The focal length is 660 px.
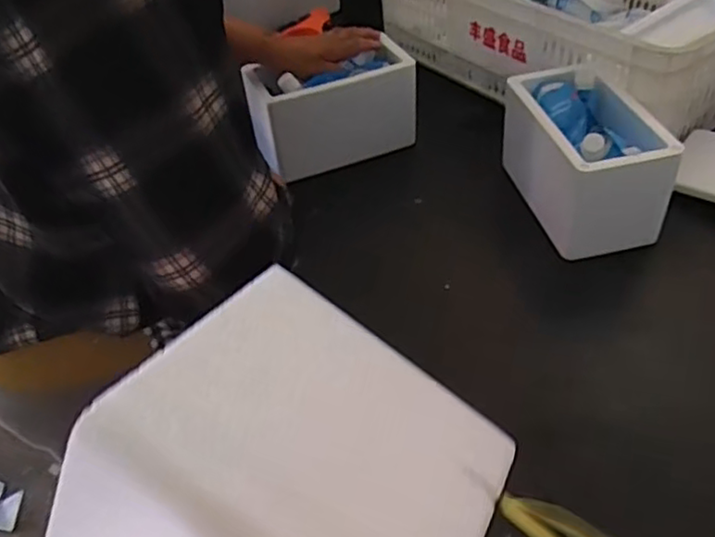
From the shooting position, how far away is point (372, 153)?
961 mm

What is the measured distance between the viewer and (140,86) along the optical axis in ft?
1.346

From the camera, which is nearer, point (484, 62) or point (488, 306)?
point (488, 306)

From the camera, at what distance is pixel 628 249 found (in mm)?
791

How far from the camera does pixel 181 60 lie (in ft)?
1.365

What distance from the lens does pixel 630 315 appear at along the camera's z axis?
2.394 feet

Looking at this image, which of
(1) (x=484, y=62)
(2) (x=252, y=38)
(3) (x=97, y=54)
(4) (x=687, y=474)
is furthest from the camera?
(1) (x=484, y=62)

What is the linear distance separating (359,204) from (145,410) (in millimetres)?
692

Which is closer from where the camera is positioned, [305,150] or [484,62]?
[305,150]

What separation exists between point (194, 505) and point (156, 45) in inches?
11.66

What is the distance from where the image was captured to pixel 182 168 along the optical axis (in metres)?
0.445

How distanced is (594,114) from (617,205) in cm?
11.3

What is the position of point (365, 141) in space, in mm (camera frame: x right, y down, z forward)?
(11, -181, 942)

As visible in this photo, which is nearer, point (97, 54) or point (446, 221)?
point (97, 54)

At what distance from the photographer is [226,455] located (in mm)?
229

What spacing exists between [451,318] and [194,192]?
35.9cm

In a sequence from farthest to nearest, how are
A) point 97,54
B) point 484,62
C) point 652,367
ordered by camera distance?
point 484,62, point 652,367, point 97,54

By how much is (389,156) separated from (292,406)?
0.768 m

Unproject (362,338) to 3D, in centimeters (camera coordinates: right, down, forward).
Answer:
(0.2, 3.1, 29.2)

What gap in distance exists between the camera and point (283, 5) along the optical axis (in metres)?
1.247

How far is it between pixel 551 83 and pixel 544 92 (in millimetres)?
15

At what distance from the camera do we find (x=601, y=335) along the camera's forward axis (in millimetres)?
710

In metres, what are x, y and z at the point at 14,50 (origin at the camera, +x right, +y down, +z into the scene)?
(-0.207, -0.131, 0.399)
